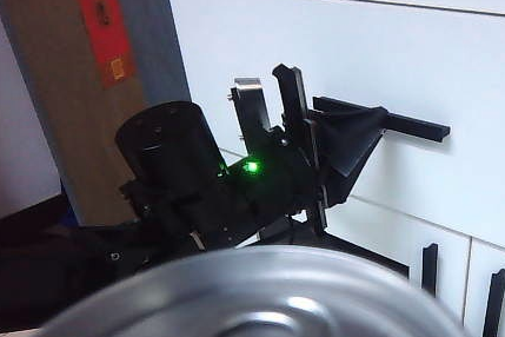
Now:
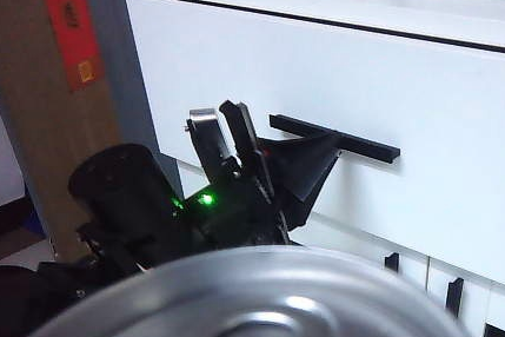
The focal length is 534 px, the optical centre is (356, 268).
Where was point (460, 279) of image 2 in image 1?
[504, 270]
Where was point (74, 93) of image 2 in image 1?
[107, 91]
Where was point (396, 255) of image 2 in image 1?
[434, 245]
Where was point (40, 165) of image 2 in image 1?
[76, 163]
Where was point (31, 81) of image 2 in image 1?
[65, 80]
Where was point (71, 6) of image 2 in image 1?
[102, 4]
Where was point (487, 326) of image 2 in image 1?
out of view
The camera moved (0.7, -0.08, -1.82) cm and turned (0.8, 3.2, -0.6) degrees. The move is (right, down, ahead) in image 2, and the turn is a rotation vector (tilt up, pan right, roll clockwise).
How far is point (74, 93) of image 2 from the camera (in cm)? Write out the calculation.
Same point in image 1: (107, 91)
Lens distortion: small
Without the rotation = (107, 91) rotated by (-0.8, -3.2, 0.6) degrees = (73, 92)
Parallax in x = 73 - 74 = -1 px, too small to triangulate
Depth by eye ≈ 175.0 cm
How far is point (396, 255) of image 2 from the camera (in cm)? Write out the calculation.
Same point in image 1: (434, 245)
Lens distortion: small
Without the rotation = (434, 245) rotated by (-0.8, -3.2, 0.6) degrees = (404, 253)
Parallax in x = 404 - 396 = 8 px, too small to triangulate
Depth by eye ≈ 58.0 cm
